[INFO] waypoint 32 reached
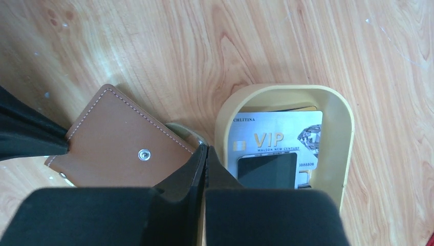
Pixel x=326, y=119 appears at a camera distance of 7.6 inches.
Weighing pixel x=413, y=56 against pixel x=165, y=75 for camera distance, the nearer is pixel x=165, y=75.
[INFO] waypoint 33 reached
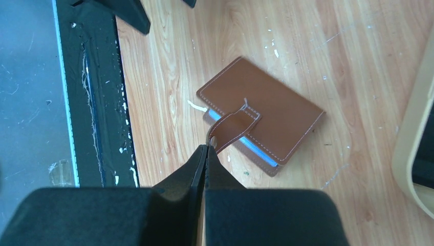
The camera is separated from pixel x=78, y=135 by 13.8 inches.
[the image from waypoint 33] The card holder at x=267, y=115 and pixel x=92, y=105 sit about 10.8 inches from each other.
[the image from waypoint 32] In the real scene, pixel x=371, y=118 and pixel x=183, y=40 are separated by 7.8 inches, point to point.
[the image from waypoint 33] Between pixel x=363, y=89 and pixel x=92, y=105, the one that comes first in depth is pixel x=363, y=89.
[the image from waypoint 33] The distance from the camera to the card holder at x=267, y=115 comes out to 7.8 inches.
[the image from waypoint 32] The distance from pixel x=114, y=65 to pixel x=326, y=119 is 7.0 inches.
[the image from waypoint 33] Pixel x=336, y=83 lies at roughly 8.2 inches from the camera.
